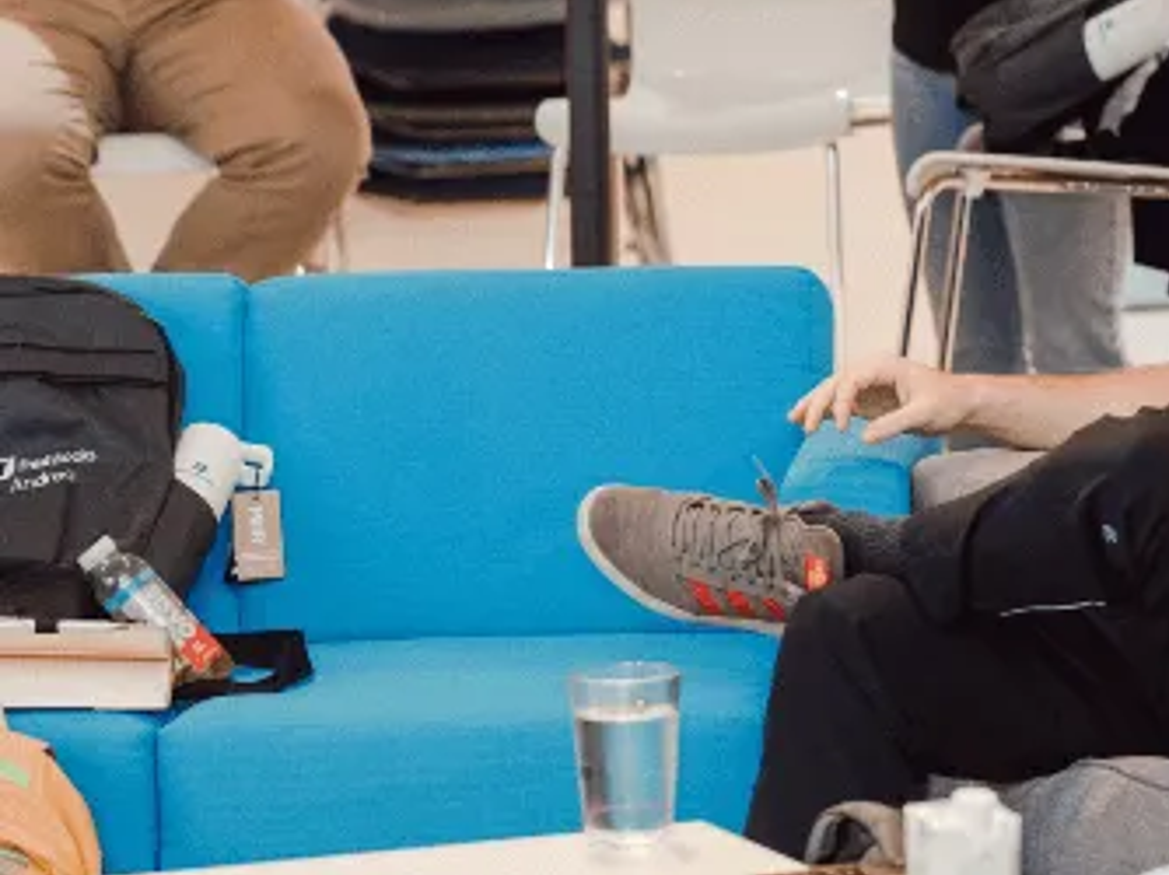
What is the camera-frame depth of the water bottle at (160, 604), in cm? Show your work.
Edge pixels: (91, 544), (219, 681)
True size across the view ≈ 17.0 cm
Size in the image = √((219 - 91)² + (681 - 544)²) = 187 px
Focal length ≈ 7350 px
Distance = focal length × true size / size in the image = 7350 × 17.0 / 187 = 668.2 cm
